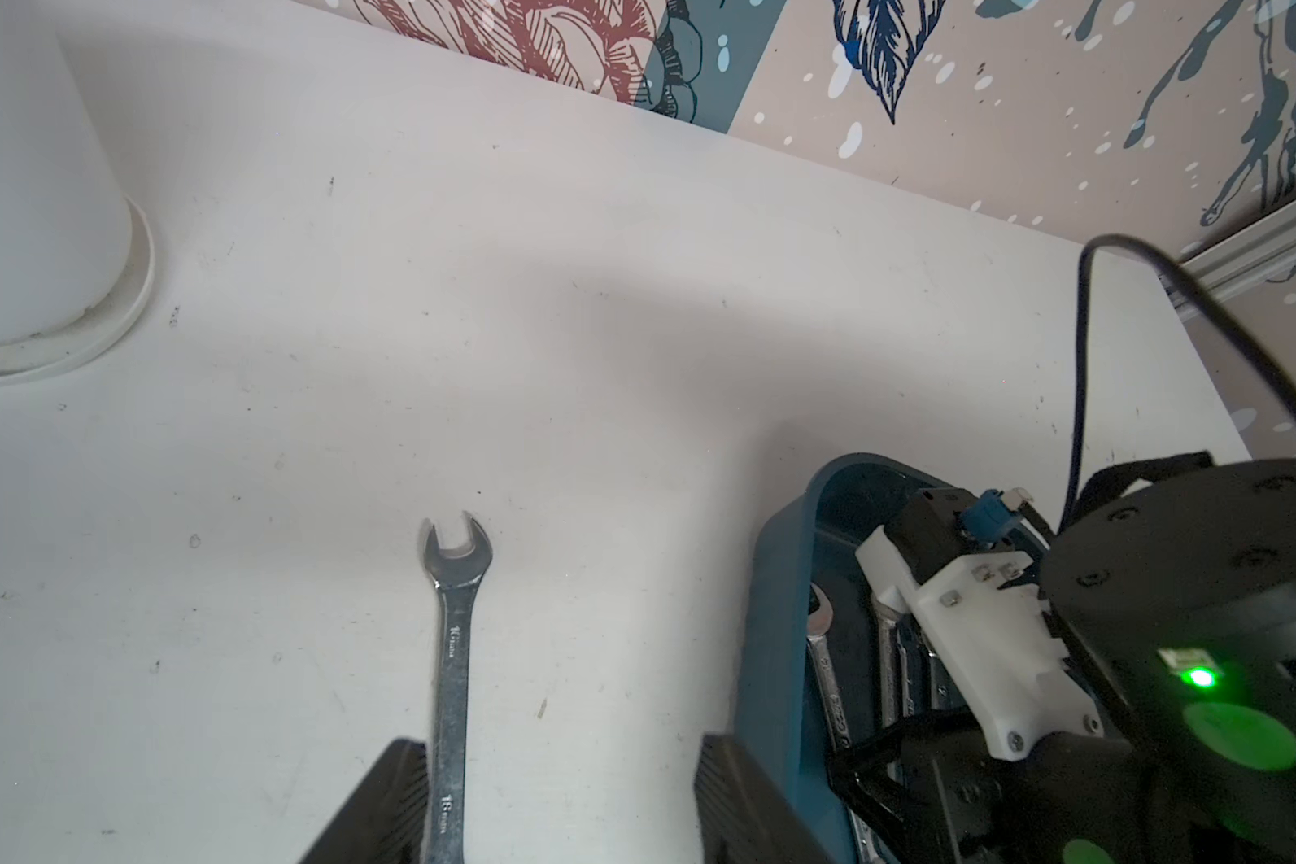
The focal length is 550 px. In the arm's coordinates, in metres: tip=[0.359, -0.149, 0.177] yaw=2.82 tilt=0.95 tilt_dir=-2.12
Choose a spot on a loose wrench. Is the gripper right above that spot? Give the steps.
Loose wrench: pixel (452, 672)
Going straight down, the gripper lands at: (456, 741)
Gap right in the image: about -0.003 m
Gap up in the image: about 0.026 m
Image right, in the arm's axes = (cos(yaw), sin(yaw)) = (cos(2.82), sin(2.82)) = (-0.949, 0.316)
Image up, in the arm's axes = (-sin(yaw), cos(yaw)) = (-0.316, -0.949)
Move = gap right * image right + gap up * image up = -0.003 * (-0.949, 0.316) + 0.026 * (-0.316, -0.949) = (-0.005, -0.026) m
Goal = tip + move = (0.359, -0.149) + (-0.005, -0.026) = (0.354, -0.175) m
Distance to move = sqrt((-0.005)^2 + (-0.026)^2) = 0.026 m
Lined up (within 0.02 m)? 0.026 >= 0.02, so no
